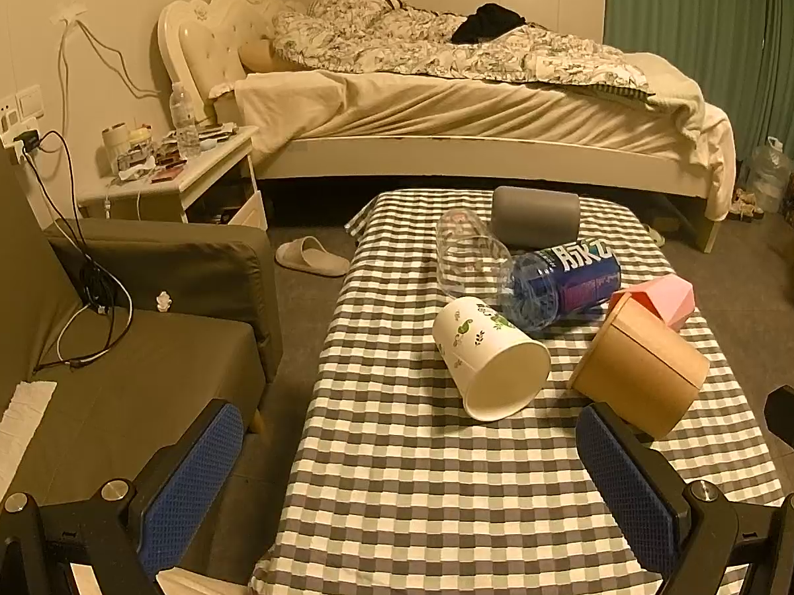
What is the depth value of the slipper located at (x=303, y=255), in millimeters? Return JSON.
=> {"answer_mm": 1331}
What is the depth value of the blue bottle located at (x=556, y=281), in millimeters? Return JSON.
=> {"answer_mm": 329}
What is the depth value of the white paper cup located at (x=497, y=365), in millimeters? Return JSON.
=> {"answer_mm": 263}
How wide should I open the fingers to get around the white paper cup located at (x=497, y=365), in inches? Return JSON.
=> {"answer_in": 2}
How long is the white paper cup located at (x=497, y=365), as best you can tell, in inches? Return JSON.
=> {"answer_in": 4}
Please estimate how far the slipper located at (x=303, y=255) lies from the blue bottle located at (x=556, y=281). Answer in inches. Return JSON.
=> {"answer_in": 44}
